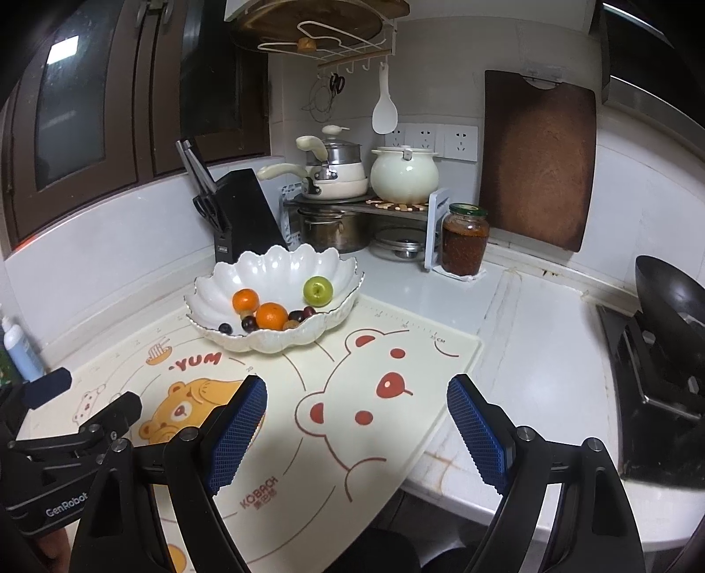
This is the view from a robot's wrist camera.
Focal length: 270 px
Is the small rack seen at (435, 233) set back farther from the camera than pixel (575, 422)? Yes
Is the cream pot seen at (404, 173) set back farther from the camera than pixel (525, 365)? Yes
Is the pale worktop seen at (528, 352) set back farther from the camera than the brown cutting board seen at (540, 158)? No
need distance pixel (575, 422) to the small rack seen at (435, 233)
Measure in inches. That's roughly 16.8 in.
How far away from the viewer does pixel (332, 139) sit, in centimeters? I'd say 59.0 cm.
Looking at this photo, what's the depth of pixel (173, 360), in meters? I'd estimate 0.341 m.
